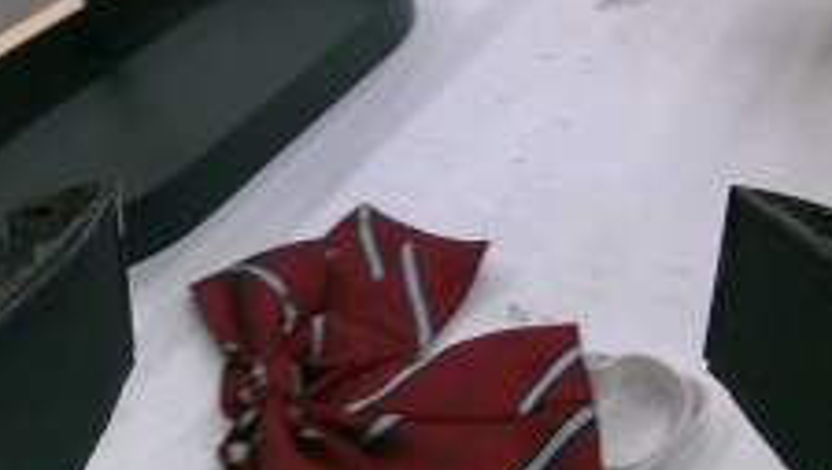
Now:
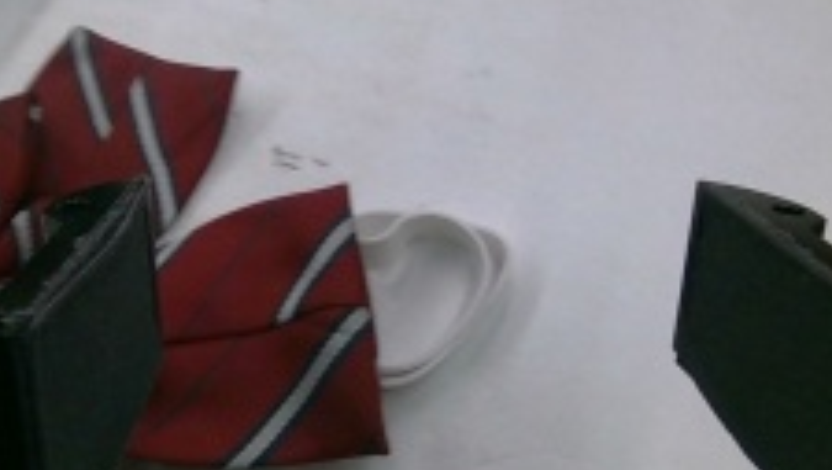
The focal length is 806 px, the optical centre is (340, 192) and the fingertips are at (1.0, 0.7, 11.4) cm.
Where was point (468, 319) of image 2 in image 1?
[672, 442]
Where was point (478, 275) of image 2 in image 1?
[679, 414]
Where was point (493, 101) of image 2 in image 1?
[689, 293]
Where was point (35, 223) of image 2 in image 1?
[326, 326]
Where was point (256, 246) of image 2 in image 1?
[501, 360]
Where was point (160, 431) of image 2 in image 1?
out of view
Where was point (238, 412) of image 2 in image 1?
out of view
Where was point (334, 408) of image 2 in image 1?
out of view
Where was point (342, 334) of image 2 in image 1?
[573, 423]
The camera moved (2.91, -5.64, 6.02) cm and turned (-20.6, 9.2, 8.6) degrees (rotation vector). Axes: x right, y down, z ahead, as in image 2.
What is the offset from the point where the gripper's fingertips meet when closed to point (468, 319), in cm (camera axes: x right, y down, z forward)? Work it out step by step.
Match in image 1: (672, 442)
Lens distortion: small
With the camera's turn undone = (672, 442) rotated by (20.6, -9.2, -8.6) degrees = (530, 102)
Shift in y = 102 - 319 = -217 px
Pixels from centre = 102 - 192 = -90 px
Depth = (focal length * move down - pixels from centre * move ahead) / shift = (806 * (-5.64) - (-90) * 6.02) / (-217) = (-4545.84 - (-541.8)) / (-217) = -4004.04 / (-217) = 18.5 cm
Right of the camera = (x - centre x) * depth / focal length = (468 - 340) * 18.5 / 806 = 2.9 cm
Down from the camera = (y - centre y) * depth / focal length = (319 - 192) * 18.5 / 806 = 2.9 cm
From the fingertips = (right, down, depth) - fingertips = (2.9, 2.9, 18.5) - (1.0, 0.7, 11.4) = (1.9, 2.2, 7.1) cm
If I closed now, would that point be between the fingertips? no
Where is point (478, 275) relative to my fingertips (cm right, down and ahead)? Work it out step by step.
Match in image 1: (679, 414)
Lens distortion: small
With the camera's turn undone = (679, 414) rotated by (20.6, -9.2, -8.6) degrees = (535, 76)
Shift in y = 76 - 275 = -199 px
Pixels from centre = 76 - 192 = -116 px
Depth = (focal length * move down - pixels from centre * move ahead) / shift = (806 * (-5.64) - (-116) * 6.02) / (-199) = (-4545.84 - (-698.32)) / (-199) = -3847.52 / (-199) = 19.3 cm
Right of the camera = (x - centre x) * depth / focal length = (478 - 340) * 19.3 / 806 = 3.3 cm
Down from the camera = (y - centre y) * depth / focal length = (275 - 192) * 19.3 / 806 = 2.0 cm
From the fingertips = (right, down, depth) - fingertips = (3.3, 2.0, 19.3) - (1.0, 0.7, 11.4) = (2.3, 1.3, 7.9) cm
If I closed now, would that point be between the fingertips? no
